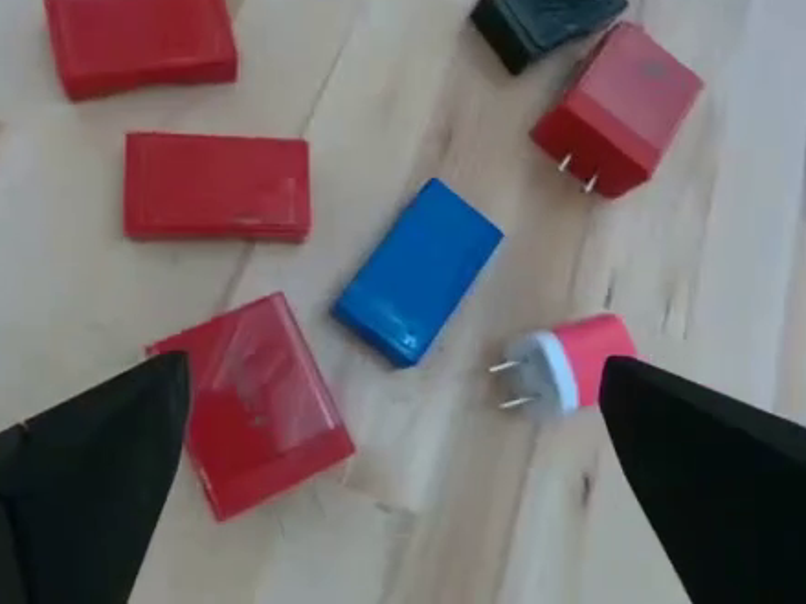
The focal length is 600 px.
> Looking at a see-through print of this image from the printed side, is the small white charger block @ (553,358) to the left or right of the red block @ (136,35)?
right
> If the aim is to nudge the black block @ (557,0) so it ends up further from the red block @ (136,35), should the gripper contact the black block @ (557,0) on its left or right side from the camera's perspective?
left
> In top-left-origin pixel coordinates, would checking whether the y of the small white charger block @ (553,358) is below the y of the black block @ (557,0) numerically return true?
no
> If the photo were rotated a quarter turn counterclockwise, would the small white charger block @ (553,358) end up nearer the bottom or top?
top
